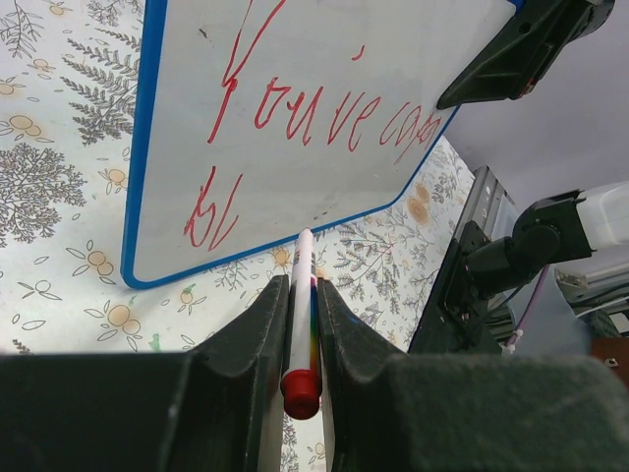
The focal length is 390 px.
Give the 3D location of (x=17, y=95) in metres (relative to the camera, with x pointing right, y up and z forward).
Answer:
(-0.179, 0.089, 0.236)

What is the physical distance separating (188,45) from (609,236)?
16.34 inches

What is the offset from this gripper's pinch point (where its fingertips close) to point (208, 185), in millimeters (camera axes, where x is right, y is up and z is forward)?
(-51, 47, 58)

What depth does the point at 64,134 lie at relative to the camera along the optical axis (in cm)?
24.4

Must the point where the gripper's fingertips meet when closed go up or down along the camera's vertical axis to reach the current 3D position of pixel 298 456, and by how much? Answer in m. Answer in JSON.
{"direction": "down", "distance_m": 0.126}

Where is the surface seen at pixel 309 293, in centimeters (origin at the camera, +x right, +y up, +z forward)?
(0.1, -1.9, 13.4)

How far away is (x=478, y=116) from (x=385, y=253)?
1.348 feet

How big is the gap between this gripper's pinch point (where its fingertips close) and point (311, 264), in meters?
0.016

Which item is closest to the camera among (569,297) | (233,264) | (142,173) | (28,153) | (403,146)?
(142,173)

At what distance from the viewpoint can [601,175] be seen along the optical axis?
63.1 centimetres

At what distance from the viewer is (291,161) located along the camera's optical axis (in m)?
0.242

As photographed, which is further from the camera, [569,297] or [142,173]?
[569,297]

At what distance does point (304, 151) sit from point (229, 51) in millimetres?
93

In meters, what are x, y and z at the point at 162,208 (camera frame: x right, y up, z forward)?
(-0.073, 0.016, 0.195)

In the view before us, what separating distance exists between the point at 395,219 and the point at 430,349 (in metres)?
0.148

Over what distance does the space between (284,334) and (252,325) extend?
18 millimetres

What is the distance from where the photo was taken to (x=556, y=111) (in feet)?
2.006

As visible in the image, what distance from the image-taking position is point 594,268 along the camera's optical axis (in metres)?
0.699

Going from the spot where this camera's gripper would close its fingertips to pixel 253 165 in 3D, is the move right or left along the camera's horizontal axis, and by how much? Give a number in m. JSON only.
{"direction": "left", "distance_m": 0.029}

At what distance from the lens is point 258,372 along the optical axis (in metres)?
0.060

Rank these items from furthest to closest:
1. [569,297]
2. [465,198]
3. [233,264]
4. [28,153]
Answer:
1. [569,297]
2. [465,198]
3. [233,264]
4. [28,153]

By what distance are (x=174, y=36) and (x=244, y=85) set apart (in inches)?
1.64

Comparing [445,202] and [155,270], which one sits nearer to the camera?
[155,270]

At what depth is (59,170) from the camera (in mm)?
233

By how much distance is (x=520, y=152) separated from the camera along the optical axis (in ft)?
2.204

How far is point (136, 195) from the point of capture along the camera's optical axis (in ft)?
0.582

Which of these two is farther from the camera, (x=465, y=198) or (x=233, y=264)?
(x=465, y=198)
